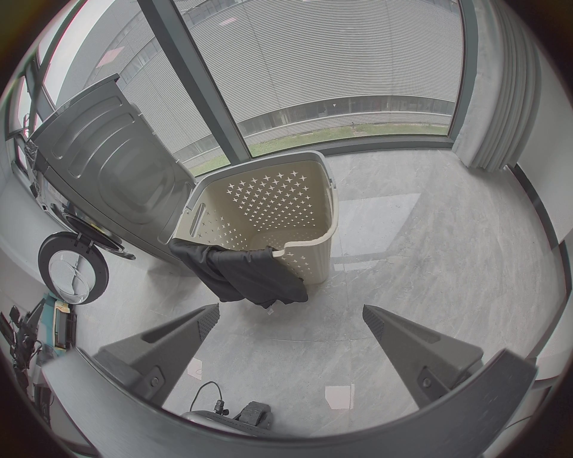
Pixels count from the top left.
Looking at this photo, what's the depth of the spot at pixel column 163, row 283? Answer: 0.710 meters.
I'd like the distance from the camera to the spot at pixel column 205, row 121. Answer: 0.618 meters.
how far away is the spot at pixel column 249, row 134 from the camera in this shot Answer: 0.848 meters.
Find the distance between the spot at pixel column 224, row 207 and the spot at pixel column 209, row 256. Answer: 0.255 meters.
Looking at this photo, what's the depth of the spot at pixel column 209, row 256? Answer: 0.297 meters.
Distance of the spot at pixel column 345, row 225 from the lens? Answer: 0.613 meters.
